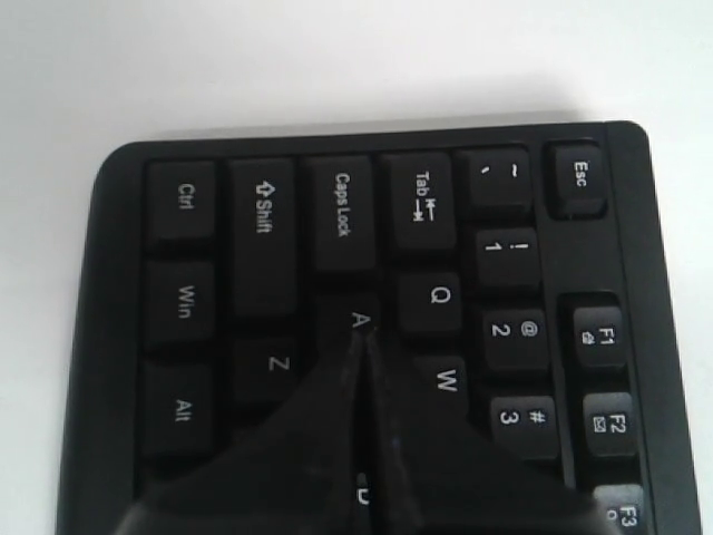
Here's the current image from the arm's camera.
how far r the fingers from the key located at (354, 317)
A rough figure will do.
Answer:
2 centimetres
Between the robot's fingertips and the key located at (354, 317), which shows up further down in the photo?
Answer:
the robot's fingertips
